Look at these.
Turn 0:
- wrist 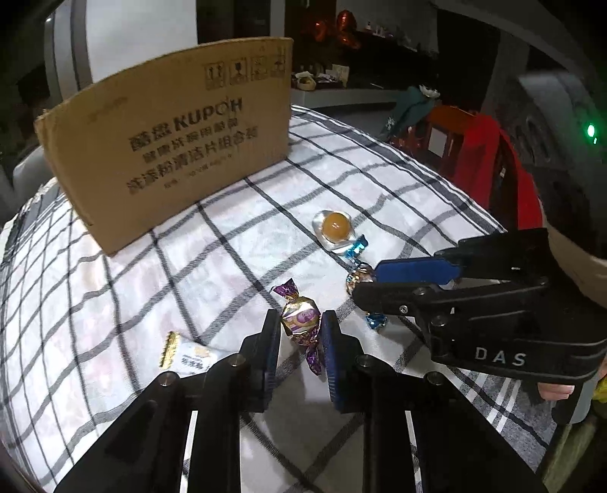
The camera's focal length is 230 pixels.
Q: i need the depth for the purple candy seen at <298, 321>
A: 121 mm
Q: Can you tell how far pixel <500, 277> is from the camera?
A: 105 mm
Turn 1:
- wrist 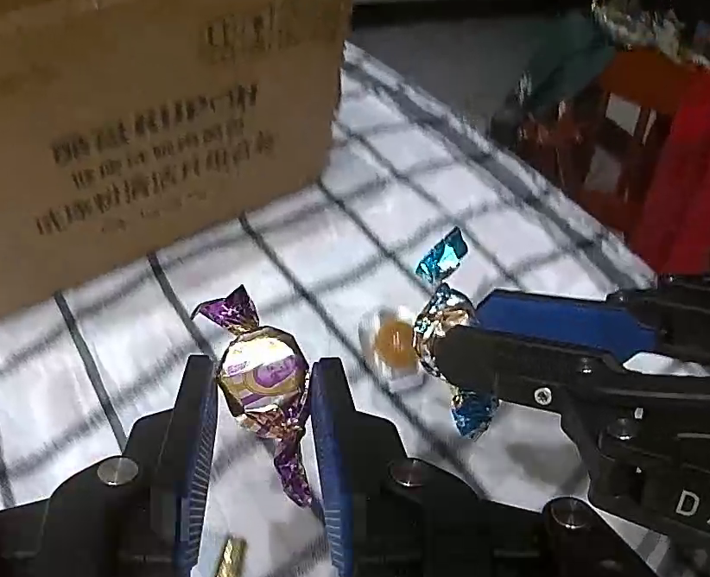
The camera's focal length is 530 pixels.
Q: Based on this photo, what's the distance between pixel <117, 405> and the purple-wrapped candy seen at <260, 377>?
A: 129 mm
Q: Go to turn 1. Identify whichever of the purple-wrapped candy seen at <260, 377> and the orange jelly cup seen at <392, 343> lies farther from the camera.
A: The orange jelly cup
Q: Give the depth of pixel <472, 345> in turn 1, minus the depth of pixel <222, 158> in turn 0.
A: -55 mm
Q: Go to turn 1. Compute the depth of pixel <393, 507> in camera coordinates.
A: 80 mm
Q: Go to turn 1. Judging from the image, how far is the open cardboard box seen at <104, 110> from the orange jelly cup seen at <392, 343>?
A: 168 mm
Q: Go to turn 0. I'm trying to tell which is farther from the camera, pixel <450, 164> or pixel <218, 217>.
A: Pixel <450, 164>
